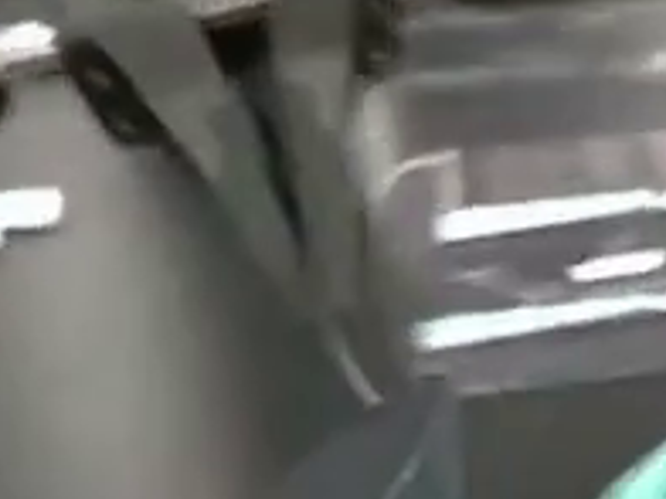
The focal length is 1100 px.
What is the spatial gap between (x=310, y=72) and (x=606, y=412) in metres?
0.285

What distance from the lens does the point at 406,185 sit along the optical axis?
0.569 metres

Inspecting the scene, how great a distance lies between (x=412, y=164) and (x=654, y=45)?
6.76 inches

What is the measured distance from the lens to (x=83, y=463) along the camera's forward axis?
1.596 feet

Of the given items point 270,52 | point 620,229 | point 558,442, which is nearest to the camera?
point 270,52

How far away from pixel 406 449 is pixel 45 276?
48.0 cm

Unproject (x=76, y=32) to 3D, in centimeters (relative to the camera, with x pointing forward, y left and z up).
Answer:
(25.2, 5.3, 4.7)

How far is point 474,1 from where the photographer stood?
0.657 m

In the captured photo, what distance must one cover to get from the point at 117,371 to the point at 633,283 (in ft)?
0.784

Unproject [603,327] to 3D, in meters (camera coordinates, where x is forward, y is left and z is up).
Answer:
(0.508, -0.127, -0.037)

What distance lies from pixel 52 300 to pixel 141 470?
10.0 cm

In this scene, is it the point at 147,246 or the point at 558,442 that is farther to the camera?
the point at 147,246

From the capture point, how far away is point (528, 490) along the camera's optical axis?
1.516 ft

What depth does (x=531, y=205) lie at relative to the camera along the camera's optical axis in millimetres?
556

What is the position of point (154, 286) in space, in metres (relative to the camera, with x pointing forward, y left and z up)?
(0.540, 0.079, -0.017)

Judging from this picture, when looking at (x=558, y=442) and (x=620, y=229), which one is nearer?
(x=558, y=442)

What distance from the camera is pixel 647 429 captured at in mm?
476

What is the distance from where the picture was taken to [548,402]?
488mm

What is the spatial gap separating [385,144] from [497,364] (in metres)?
0.147

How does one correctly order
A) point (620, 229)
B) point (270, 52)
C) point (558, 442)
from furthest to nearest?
point (620, 229)
point (558, 442)
point (270, 52)

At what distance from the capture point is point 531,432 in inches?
18.86

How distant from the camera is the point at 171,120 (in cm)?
25.1

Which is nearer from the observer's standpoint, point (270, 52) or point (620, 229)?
point (270, 52)
